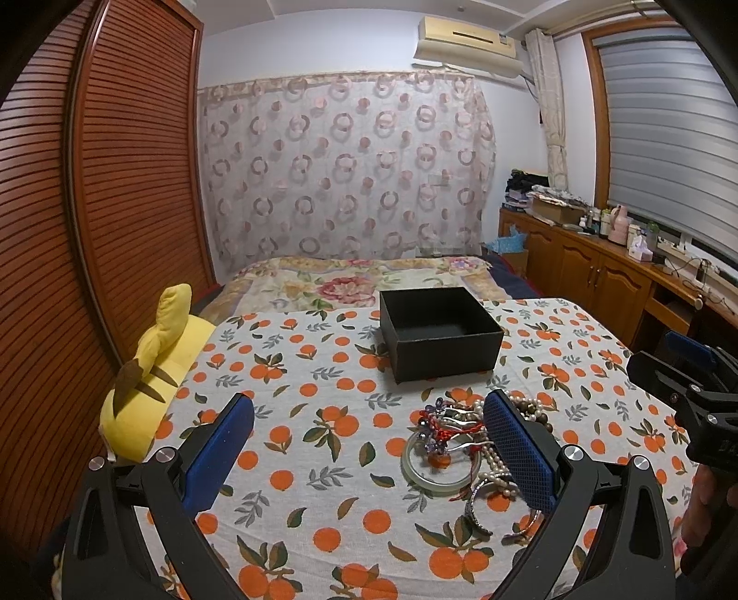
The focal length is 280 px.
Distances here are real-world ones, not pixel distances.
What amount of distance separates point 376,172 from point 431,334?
1.896 metres

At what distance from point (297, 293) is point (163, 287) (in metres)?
0.568

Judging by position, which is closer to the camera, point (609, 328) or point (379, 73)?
point (609, 328)

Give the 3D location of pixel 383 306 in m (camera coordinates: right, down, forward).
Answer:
(0.019, -0.011, 0.365)

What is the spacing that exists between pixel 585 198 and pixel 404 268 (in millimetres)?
1557

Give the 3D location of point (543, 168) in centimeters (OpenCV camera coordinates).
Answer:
(151.7, -127.2, 188.7)

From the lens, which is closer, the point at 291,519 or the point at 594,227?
the point at 291,519

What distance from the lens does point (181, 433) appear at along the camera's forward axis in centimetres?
23.5

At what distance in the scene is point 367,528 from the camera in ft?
0.556

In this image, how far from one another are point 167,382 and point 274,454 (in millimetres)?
375

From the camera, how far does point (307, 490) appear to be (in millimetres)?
199

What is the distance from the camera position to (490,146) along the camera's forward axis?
1.850 meters

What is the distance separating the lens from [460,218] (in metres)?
2.121

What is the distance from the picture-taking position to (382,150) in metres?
1.870

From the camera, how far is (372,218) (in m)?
2.111

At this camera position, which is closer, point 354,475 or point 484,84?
point 354,475

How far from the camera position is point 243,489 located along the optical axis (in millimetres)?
192

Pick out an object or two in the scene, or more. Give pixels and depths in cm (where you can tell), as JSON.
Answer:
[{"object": "slatted wooden wardrobe", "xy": [93, 231]}, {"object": "yellow plush toy", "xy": [148, 382], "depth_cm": 41.0}, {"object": "pale green bangle", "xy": [434, 475]}, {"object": "floral bedspread", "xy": [360, 280], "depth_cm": 131.5}]
